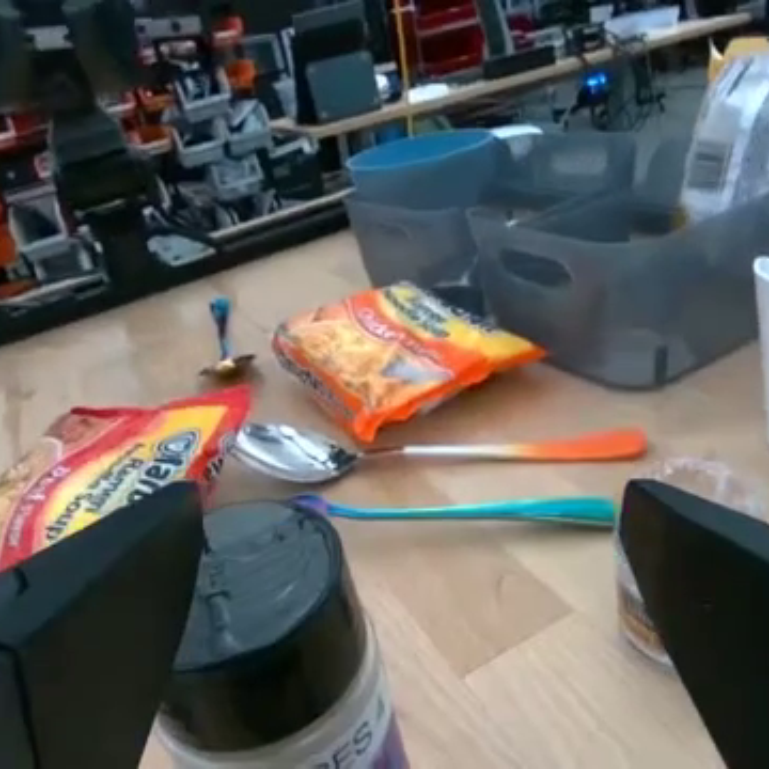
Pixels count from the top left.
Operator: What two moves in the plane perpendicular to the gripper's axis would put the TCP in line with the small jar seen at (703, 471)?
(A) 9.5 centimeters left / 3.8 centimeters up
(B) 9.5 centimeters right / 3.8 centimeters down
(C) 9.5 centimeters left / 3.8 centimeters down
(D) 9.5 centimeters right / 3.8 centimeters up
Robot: B
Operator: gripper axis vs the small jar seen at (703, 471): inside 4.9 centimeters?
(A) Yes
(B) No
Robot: B
